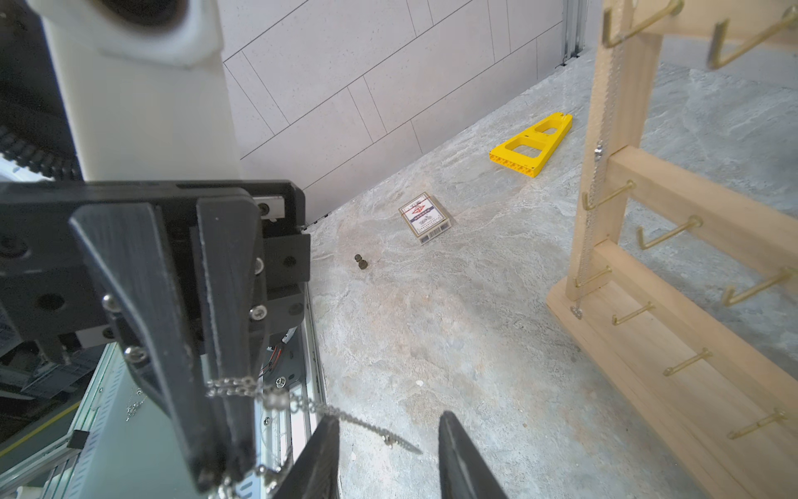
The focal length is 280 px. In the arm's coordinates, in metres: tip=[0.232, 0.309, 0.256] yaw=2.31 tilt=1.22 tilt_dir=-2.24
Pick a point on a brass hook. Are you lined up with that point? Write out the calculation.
Brass hook: pixel (619, 40)
Going straight down, the gripper lands at: (487, 494)
Gap right in the image ≈ 0.120 m
Gap up in the image ≈ 0.124 m
Image right, in the arm's axes = (cos(yaw), sin(yaw)) = (cos(2.31), sin(2.31)) = (-0.674, 0.739)
Image up, in the arm's axes = (-sin(yaw), cos(yaw)) = (-0.739, -0.674)
Move = gap right × image right + gap up × image up = 0.120 × (-0.674, 0.739) + 0.124 × (-0.739, -0.674) = (-0.173, 0.005) m
Goal = tip + move = (0.232, 0.309) + (-0.173, 0.005) = (0.059, 0.314) m
Length of the move = √((-0.173)² + 0.005²) = 0.173 m
Lined up (within 0.02 m)? 0.173 ≥ 0.02, so no
